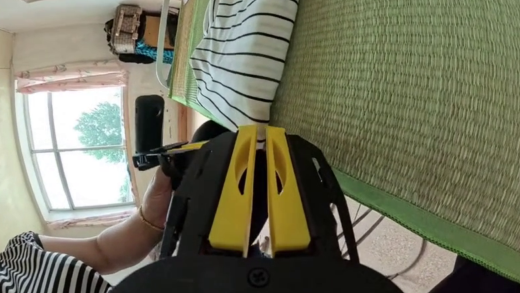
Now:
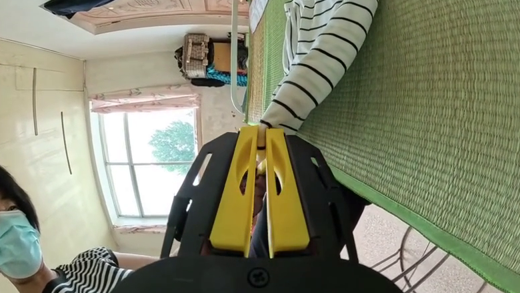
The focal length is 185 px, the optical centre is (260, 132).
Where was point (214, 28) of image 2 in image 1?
[148, 0]
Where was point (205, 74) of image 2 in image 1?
[134, 49]
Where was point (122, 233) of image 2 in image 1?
[55, 230]
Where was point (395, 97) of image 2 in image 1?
[303, 49]
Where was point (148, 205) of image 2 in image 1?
[77, 196]
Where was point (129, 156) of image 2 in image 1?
[53, 142]
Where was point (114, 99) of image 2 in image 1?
[39, 76]
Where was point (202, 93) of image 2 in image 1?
[130, 70]
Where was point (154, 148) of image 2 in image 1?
[80, 133]
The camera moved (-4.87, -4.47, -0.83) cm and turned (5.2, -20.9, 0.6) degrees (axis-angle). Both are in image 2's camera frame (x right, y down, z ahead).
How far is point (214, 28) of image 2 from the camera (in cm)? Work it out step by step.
In image 1: (148, 0)
Lens distortion: too large to triangulate
Estimated depth ≈ 243.9 cm
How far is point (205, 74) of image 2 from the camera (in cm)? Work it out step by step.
In image 1: (134, 49)
Lens distortion: too large to triangulate
Estimated depth ≈ 293.1 cm
